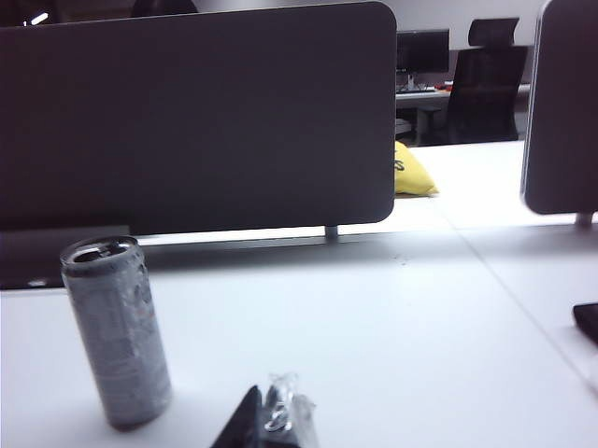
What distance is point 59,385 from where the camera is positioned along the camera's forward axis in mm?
392

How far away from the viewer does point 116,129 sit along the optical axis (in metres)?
0.63

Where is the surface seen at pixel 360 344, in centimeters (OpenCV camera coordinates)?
(5.5, 12.1, 42.1)

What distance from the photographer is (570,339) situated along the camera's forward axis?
16.07 inches

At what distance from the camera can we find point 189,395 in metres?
0.37

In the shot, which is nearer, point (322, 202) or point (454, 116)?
point (322, 202)

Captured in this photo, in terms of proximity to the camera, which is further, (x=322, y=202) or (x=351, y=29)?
(x=322, y=202)

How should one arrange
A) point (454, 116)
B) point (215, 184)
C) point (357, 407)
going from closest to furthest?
point (357, 407), point (215, 184), point (454, 116)

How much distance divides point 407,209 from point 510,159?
50.7cm

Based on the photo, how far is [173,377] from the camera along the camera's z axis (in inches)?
15.46

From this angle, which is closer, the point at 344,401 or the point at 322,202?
the point at 344,401

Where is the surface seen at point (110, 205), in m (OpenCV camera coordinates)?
(-0.306, -0.027, 0.675)

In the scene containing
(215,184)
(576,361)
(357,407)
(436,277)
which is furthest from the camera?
(215,184)

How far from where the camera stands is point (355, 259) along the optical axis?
1.979 feet

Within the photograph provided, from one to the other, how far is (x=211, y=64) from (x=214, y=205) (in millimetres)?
209

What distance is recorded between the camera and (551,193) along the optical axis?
2.095 ft

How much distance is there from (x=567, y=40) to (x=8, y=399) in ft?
2.47

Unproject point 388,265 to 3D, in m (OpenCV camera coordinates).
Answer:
(0.115, 0.059, 0.581)

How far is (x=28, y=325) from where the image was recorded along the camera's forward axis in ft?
1.61

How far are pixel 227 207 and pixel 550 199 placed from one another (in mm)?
493

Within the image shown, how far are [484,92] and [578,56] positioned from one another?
76.67 inches

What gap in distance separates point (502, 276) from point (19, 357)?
552mm

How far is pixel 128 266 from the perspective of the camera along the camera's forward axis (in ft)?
1.00
